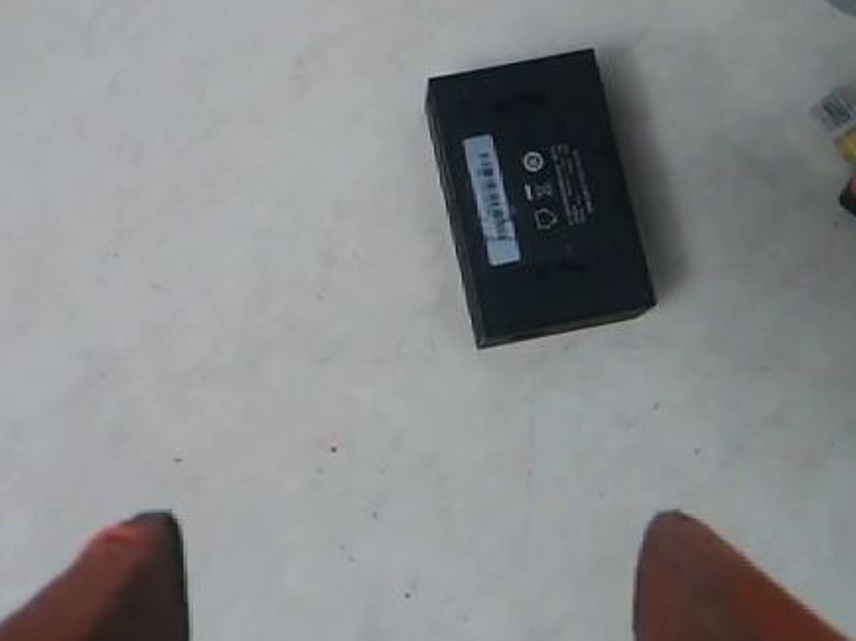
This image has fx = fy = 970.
Distance from the fingertips to the black network box seen at (547,237): 18.2 centimeters.
